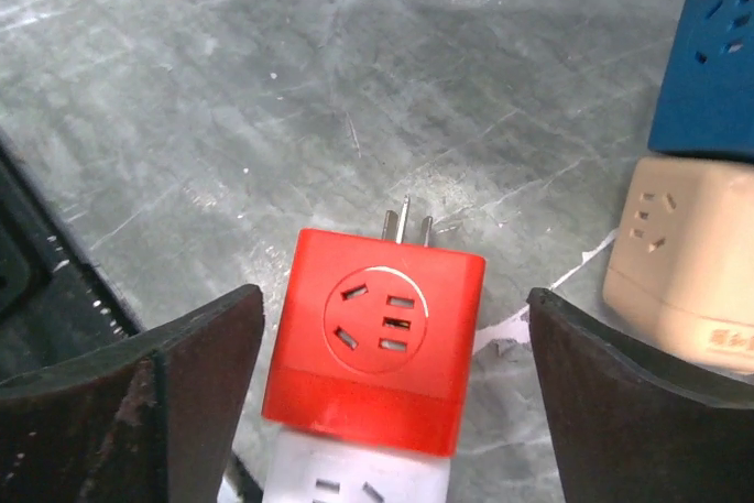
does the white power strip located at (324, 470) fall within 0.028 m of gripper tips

no

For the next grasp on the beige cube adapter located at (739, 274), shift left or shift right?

right

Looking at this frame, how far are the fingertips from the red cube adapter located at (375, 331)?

1.4 cm

